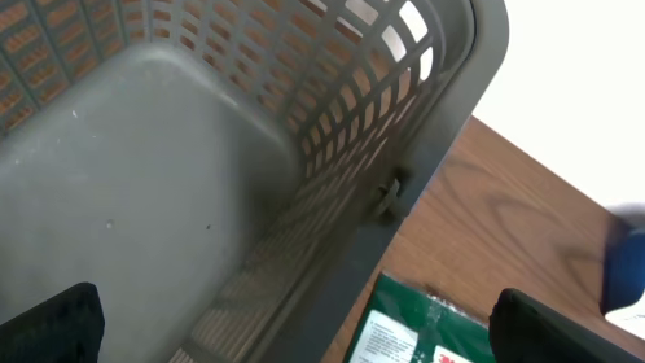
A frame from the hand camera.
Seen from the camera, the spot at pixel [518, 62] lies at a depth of 0.491 meters.
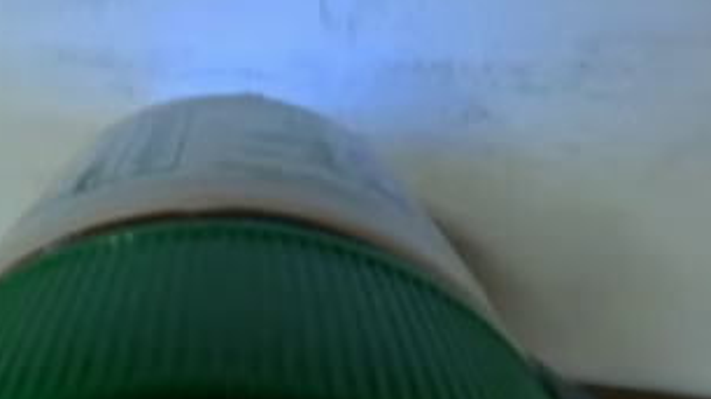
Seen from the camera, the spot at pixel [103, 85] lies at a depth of 0.226 meters.
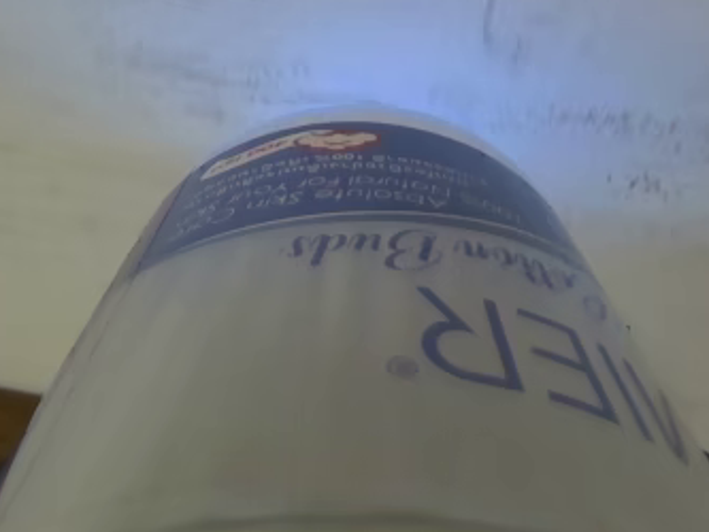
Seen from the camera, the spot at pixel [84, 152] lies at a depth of 0.184 meters.
